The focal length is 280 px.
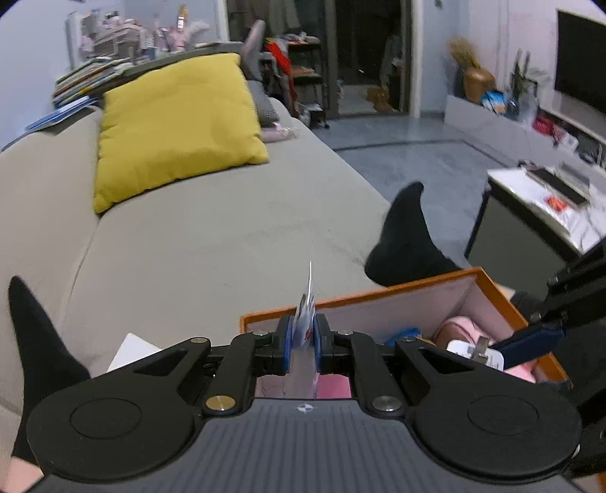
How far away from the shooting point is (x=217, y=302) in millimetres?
331

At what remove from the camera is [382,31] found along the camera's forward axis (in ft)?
7.834

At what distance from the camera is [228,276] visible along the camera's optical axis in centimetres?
36.4

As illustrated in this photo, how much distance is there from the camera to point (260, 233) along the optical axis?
1.415ft

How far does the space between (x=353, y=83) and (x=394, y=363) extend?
11.356 feet

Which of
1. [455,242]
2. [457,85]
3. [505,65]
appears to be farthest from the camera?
[457,85]

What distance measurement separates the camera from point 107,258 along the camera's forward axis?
41.4 cm

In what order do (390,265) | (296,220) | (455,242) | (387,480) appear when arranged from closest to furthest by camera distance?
1. (387,480)
2. (390,265)
3. (296,220)
4. (455,242)

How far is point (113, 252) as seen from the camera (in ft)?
1.398

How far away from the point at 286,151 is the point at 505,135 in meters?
1.908

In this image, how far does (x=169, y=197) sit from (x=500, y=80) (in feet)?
8.139

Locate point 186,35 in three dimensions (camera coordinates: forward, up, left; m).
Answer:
(1.369, 1.492, 0.822)

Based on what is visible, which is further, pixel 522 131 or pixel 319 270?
pixel 522 131

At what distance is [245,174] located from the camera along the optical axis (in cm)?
58.4

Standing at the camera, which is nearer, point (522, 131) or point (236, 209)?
point (236, 209)

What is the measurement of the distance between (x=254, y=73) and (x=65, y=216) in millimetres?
1206

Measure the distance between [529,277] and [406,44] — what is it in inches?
96.85

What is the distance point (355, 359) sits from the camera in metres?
0.085

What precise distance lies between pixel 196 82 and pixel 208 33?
1455 millimetres

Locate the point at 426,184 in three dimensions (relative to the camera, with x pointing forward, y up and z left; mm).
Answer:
(1363, 361, -633)

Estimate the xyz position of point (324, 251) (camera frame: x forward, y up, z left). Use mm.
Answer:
(397, 3, -26)

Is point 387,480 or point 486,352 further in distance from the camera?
point 486,352

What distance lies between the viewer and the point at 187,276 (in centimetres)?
36.6
